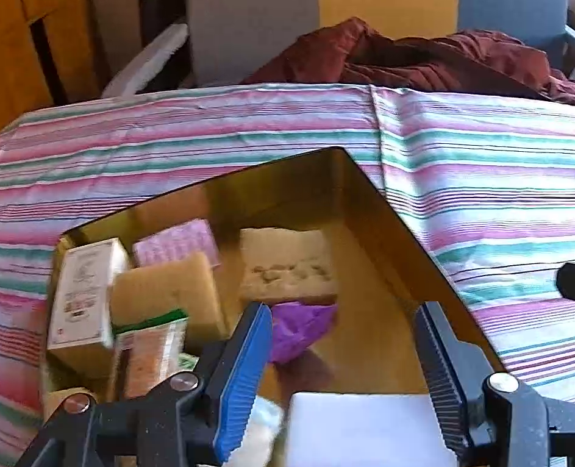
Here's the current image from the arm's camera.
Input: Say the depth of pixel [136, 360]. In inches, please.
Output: 8.0 in
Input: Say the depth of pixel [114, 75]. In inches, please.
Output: 51.5 in
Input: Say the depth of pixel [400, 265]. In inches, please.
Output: 10.8 in
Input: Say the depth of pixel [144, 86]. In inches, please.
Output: 29.4 in
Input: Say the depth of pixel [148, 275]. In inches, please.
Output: 9.9 in
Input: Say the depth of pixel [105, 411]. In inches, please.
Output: 2.9 in
